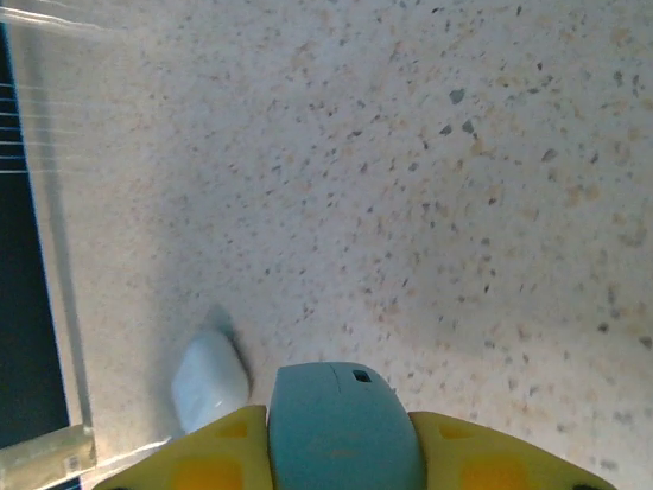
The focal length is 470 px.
Need the farther of pixel <220, 366> and pixel <374, 460> from the camera.
pixel <220, 366>
Determine whether pixel <482, 97> is positioned at a distance of less than 200 mm from the camera. True or false?
true
Is it more than 100 mm from the camera to pixel <267, 186>? True or false?
true
In this picture, how far from the camera is pixel <340, 235>? I need it in mm. Leave out the unit.
161
What depth would a depth sensor at the camera report for pixel <262, 144>? I need it in mm. Leave out the unit.
190
How far away from the viewer does pixel <4, 284> sit? I need it in mm. Leave out the unit.
615
